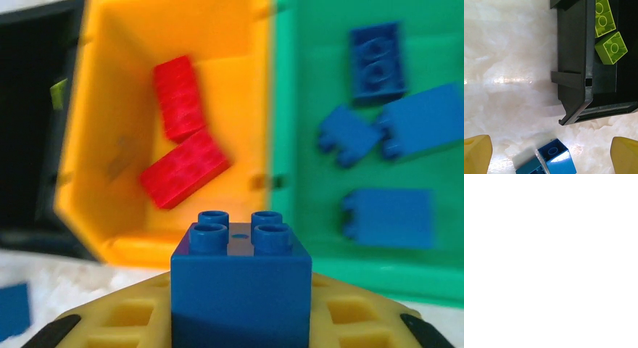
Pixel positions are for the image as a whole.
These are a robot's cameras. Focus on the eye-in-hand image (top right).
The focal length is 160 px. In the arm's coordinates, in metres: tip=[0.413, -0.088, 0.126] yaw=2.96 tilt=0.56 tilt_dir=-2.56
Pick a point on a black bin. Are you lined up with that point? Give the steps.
Black bin: at (575, 49)
Where the gripper would land: (514, 107)
Gap right in the picture ≈ 0.050 m
Gap up in the picture ≈ 0.066 m
Picture right, in the arm's axes = (cos(yaw), sin(yaw)) = (cos(2.96), sin(2.96)) = (-0.984, 0.181)
Picture up, in the arm's axes = (-sin(yaw), cos(yaw)) = (-0.181, -0.984)
Move = gap right · picture right + gap up · picture up = 0.050 · (-0.984, 0.181) + 0.066 · (-0.181, -0.984) = (-0.061, -0.056) m
Target = tip + move = (0.413, -0.088) + (-0.061, -0.056) = (0.352, -0.144) m
Distance to move = √((-0.061)² + (-0.056)²) = 0.083 m
Lined up (within 0.02 m)? 0.083 ≥ 0.02, so no
